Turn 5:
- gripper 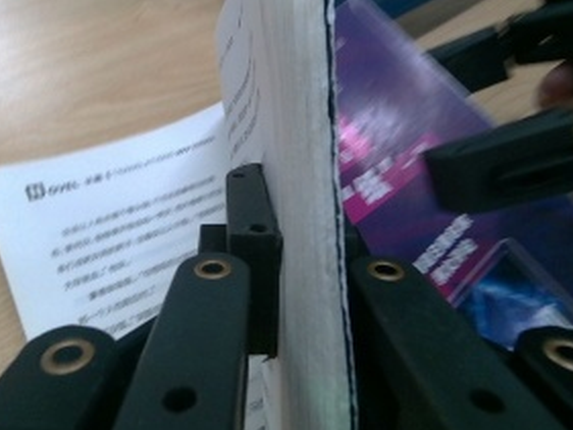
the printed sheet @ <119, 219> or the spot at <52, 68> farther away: the spot at <52, 68>
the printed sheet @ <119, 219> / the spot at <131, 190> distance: 0.015 m
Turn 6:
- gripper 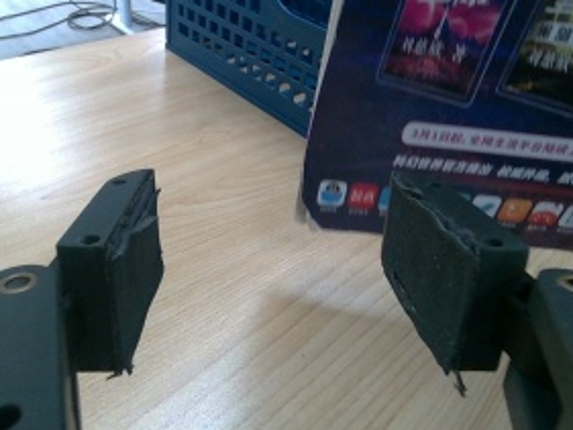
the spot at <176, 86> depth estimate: 0.405 m
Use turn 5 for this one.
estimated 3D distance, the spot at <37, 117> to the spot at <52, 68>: 0.037 m
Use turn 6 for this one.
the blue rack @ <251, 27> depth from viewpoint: 0.377 m
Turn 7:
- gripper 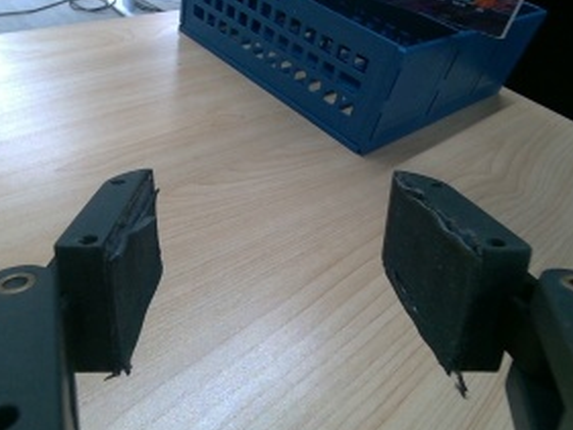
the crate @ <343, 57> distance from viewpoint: 0.343 m
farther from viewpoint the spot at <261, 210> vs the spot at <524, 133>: the spot at <524, 133>
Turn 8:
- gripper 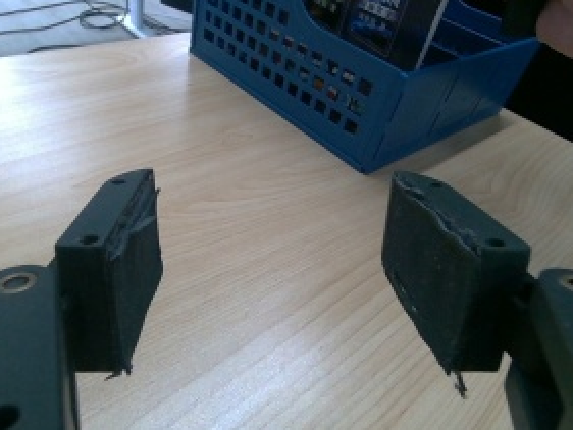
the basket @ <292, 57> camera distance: 0.387 m
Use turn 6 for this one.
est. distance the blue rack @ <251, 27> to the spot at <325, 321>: 0.262 m
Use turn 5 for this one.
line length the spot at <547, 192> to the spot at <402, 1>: 0.207 m
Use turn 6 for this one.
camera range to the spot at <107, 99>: 0.373 m
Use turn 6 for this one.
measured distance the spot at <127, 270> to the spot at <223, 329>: 0.157 m
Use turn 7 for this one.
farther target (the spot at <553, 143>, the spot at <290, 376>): the spot at <553, 143>
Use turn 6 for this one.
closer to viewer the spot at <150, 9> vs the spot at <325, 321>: the spot at <325, 321>
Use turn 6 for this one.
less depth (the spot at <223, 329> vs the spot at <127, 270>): the spot at <127, 270>
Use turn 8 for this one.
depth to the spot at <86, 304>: 0.074 m
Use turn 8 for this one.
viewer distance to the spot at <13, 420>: 0.048 m
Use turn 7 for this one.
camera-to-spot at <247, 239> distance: 0.267 m
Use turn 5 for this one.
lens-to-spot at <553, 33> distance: 0.185 m
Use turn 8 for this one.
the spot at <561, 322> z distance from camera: 0.066 m
